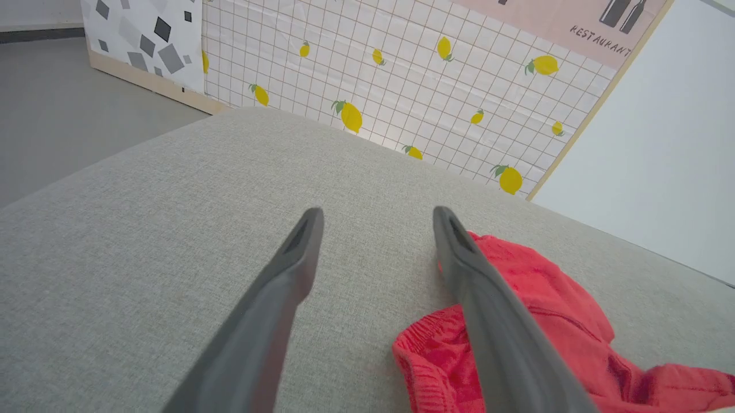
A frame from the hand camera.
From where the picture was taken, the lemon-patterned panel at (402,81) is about 86.3 centimeters away.
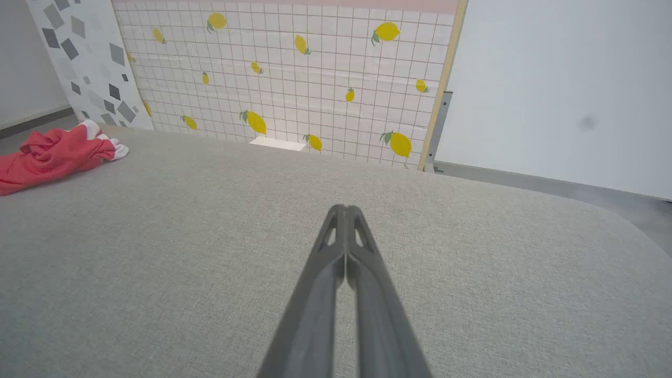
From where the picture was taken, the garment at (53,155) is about 36.9 centimeters away.
